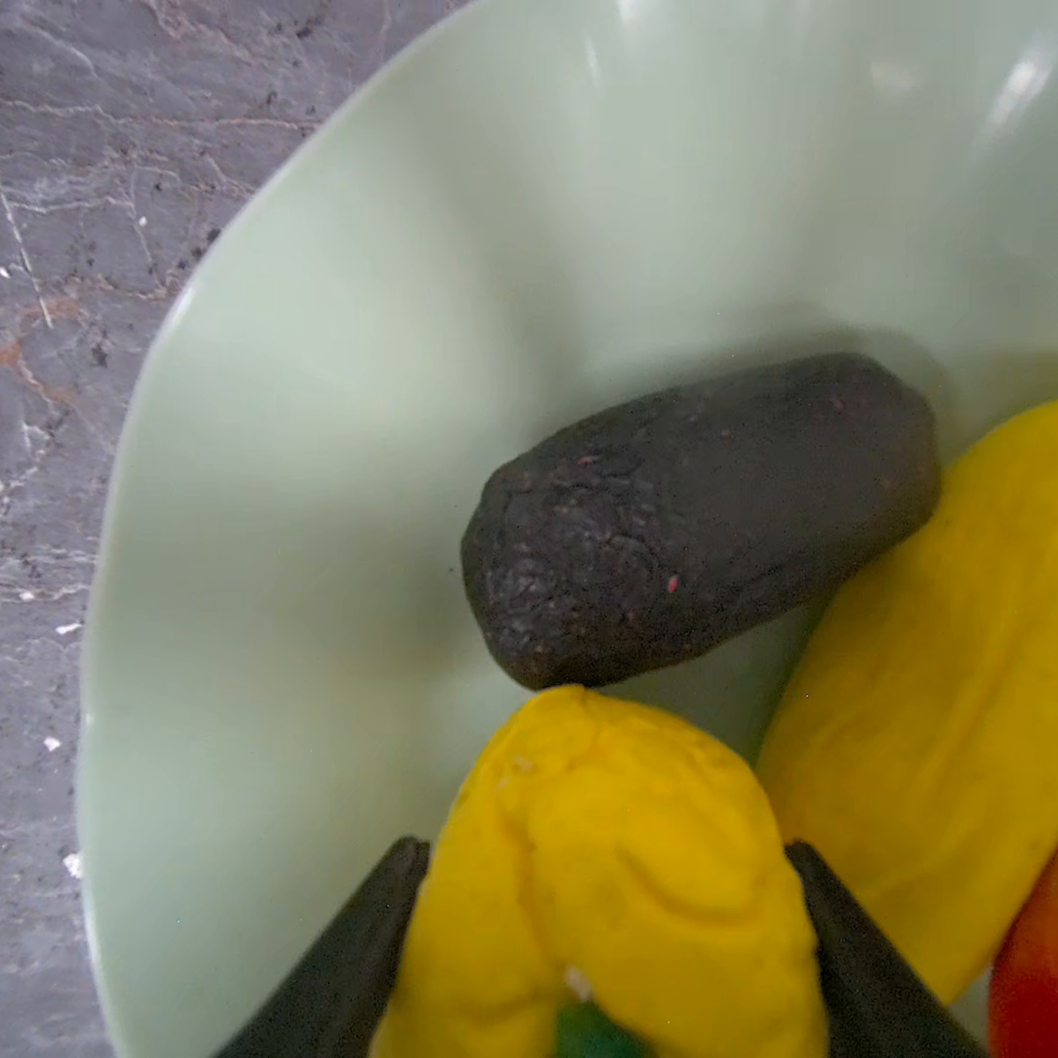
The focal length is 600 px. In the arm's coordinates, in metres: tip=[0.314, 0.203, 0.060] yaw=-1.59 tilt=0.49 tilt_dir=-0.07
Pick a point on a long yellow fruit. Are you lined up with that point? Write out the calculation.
Long yellow fruit: at (990, 659)
Spot straight below the gripper: (604, 864)
Offset right in the image ≈ 0.063 m
Offset up in the image ≈ 0.030 m
Image right, in the arm's axes = (cos(yaw), sin(yaw)) = (cos(-1.59), sin(-1.59)) = (-0.019, -1.000)
Image up, in the arm's axes = (-sin(yaw), cos(yaw)) = (1.000, -0.019)
Move = offset right * image right + offset up * image up = 0.063 * (-0.019, -1.000) + 0.030 * (1.000, -0.019) = (0.029, -0.064) m
Goal = tip + move = (0.314, 0.203) + (0.029, -0.064) = (0.343, 0.139) m
Distance to move = sqrt(0.029^2 + (-0.064)^2) = 0.070 m
Lined up (within 0.02 m)? 0.070 >= 0.02, so no
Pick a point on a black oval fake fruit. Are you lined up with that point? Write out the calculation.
Black oval fake fruit: at (690, 512)
Spot straight below the gripper: (604, 864)
Offset right in the image ≈ 0.014 m
Offset up in the image ≈ 0.052 m
Image right, in the arm's axes = (cos(yaw), sin(yaw)) = (cos(-1.59), sin(-1.59)) = (-0.019, -1.000)
Image up, in the arm's axes = (-sin(yaw), cos(yaw)) = (1.000, -0.019)
Move = offset right * image right + offset up * image up = 0.014 * (-0.019, -1.000) + 0.052 * (1.000, -0.019) = (0.052, -0.015) m
Goal = tip + move = (0.314, 0.203) + (0.052, -0.015) = (0.366, 0.188) m
Distance to move = sqrt(0.052^2 + (-0.015)^2) = 0.054 m
Lined up (within 0.02 m)? 0.054 >= 0.02, so no
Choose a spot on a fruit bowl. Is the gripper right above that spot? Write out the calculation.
Fruit bowl: at (1043, 200)
Spot straight below the gripper: (604, 864)
Offset right in the image ≈ 0.074 m
Offset up in the image ≈ 0.101 m
Image right, in the arm's axes = (cos(yaw), sin(yaw)) = (cos(-1.59), sin(-1.59)) = (-0.019, -1.000)
Image up, in the arm's axes = (-sin(yaw), cos(yaw)) = (1.000, -0.019)
Move = offset right * image right + offset up * image up = 0.074 * (-0.019, -1.000) + 0.101 * (1.000, -0.019) = (0.100, -0.076) m
Goal = tip + move = (0.314, 0.203) + (0.100, -0.076) = (0.414, 0.127) m
Distance to move = sqrt(0.100^2 + (-0.076)^2) = 0.126 m
Lined up (within 0.02 m)? 0.126 >= 0.02, so no
